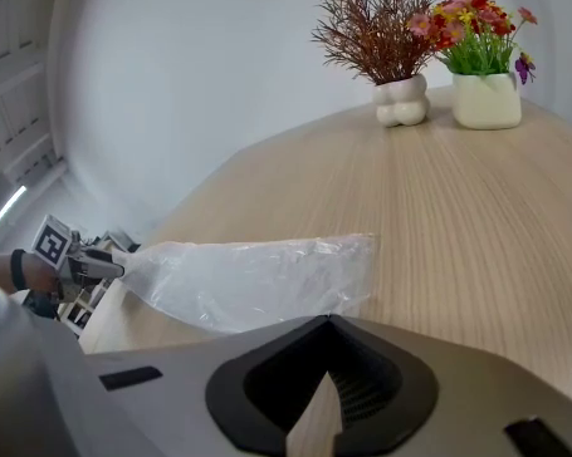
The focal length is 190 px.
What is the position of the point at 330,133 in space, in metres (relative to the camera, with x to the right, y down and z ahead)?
(0.105, -0.241, 0.433)

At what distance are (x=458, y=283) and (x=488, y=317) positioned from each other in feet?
0.092

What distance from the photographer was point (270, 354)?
0.234ft

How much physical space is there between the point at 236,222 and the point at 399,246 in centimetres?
24.1

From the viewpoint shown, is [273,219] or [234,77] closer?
[273,219]

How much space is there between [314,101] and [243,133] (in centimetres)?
37.6

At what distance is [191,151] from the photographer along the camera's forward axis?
1.030 metres

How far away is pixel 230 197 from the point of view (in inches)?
16.14

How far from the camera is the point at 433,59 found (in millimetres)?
333

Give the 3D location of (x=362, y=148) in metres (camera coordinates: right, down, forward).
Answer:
(0.125, -0.135, 0.281)

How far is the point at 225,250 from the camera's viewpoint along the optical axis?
0.783 ft

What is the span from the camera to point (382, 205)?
0.551ft

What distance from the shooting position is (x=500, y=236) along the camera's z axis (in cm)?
8.0

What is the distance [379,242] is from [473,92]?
26.4 cm

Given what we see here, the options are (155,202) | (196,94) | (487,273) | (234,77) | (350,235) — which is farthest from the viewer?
(155,202)

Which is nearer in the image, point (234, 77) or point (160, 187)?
point (234, 77)

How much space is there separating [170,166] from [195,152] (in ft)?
1.036

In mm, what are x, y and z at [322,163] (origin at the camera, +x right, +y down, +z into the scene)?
(61, -113, 312)

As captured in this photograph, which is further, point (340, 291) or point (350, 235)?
point (350, 235)

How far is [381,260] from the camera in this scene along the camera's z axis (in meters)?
0.128

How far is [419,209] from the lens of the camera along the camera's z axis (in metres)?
0.139

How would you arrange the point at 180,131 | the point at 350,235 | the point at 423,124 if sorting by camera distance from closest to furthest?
the point at 350,235, the point at 423,124, the point at 180,131

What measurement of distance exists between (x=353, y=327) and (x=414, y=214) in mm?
112
